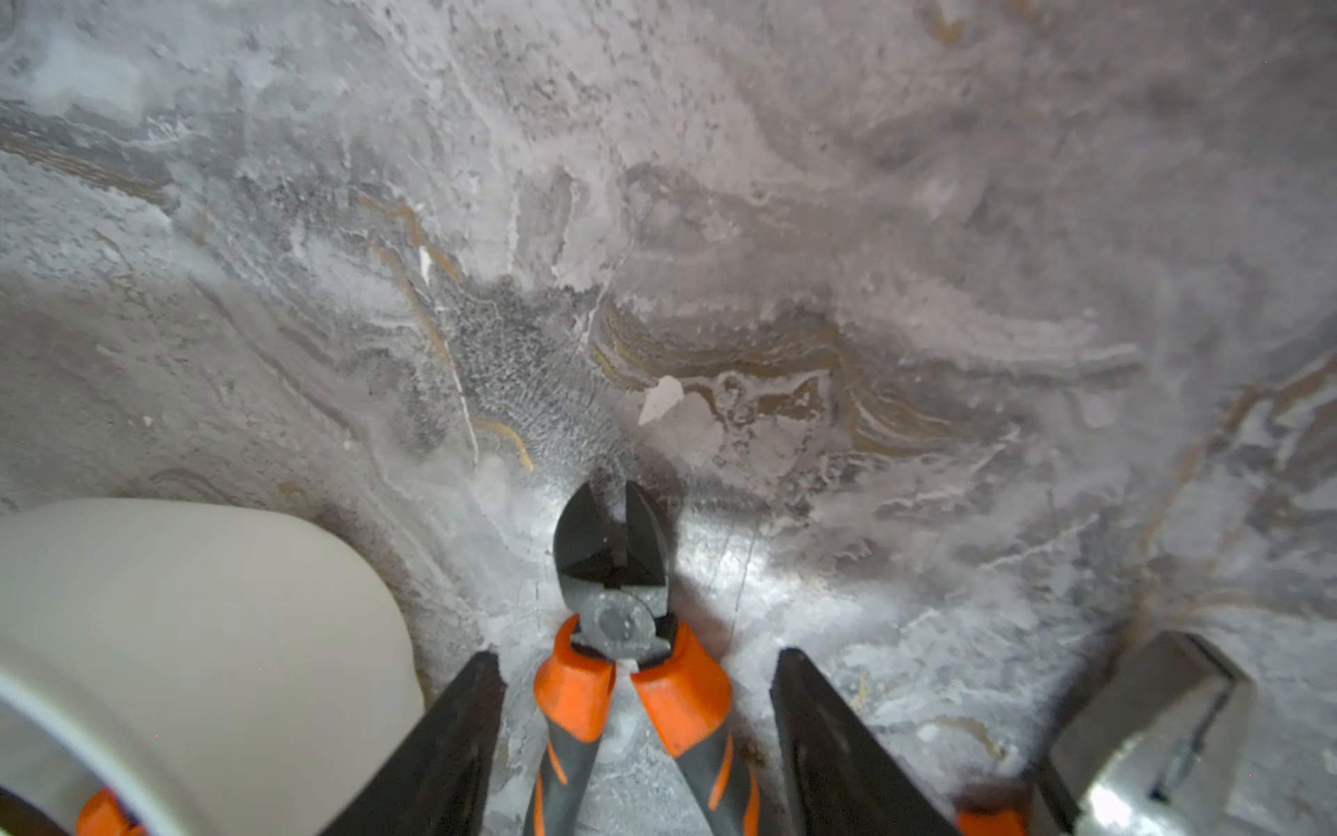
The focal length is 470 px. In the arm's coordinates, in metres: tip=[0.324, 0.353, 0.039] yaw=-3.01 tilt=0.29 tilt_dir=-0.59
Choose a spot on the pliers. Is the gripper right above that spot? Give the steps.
Pliers: at (615, 587)
Spot straight below the gripper: (658, 636)
Offset right in the picture ≈ -0.011 m
Offset up in the picture ≈ 0.010 m
Picture right, in the arm's axes = (cos(yaw), sin(yaw)) = (cos(-3.01), sin(-3.01)) = (-0.991, -0.131)
Picture up, in the arm's axes = (-sin(yaw), cos(yaw)) = (0.131, -0.991)
Move = offset right × picture right + offset up × picture up = -0.011 × (-0.991, -0.131) + 0.010 × (0.131, -0.991) = (0.012, -0.008) m
Goal = tip + move = (0.324, 0.353) + (0.012, -0.008) = (0.336, 0.345) m
Length of the move = √(0.012² + (-0.008)²) = 0.014 m
Lined up (within 0.02 m)? 0.014 < 0.02, so yes
